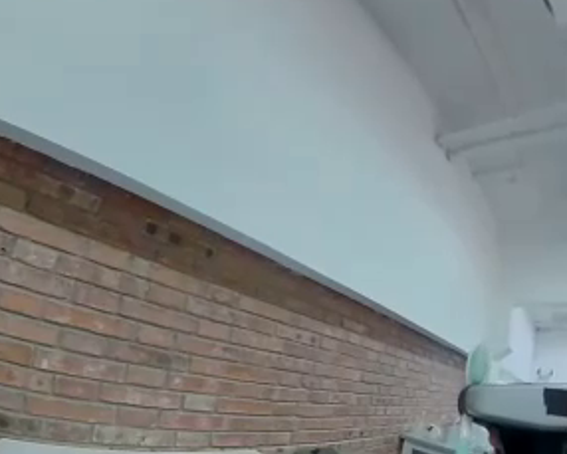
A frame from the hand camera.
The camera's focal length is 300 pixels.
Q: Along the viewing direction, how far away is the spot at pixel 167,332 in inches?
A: I'd say 30.8 in.
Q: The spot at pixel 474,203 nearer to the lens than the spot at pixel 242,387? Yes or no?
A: No.
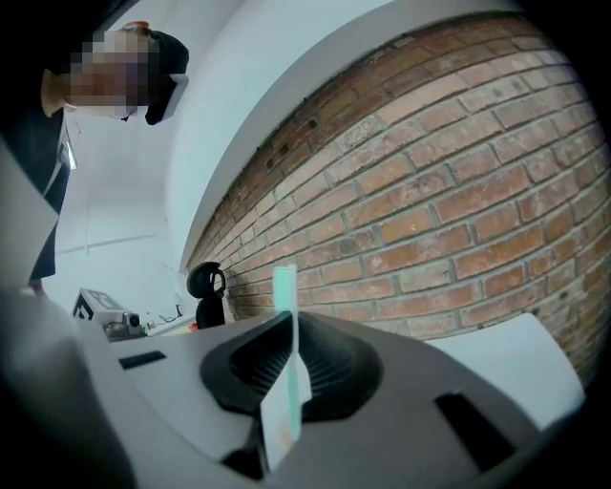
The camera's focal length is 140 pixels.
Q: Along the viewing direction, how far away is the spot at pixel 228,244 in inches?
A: I'd say 28.1 in.
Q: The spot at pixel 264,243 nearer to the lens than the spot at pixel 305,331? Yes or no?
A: No.
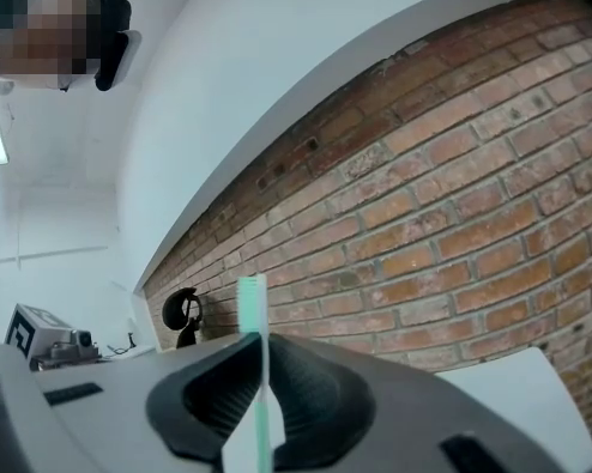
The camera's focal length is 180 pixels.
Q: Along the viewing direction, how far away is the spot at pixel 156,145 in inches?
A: I'd say 28.0 in.
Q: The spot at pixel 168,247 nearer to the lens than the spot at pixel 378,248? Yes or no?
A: No.
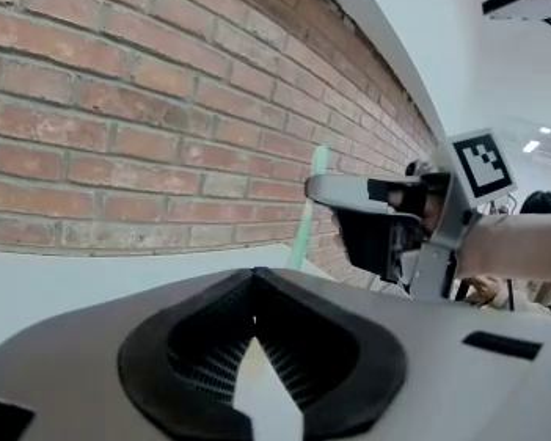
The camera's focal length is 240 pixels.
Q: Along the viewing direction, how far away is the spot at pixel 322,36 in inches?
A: I'd say 18.9 in.
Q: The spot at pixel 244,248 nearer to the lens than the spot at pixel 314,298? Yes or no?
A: No.
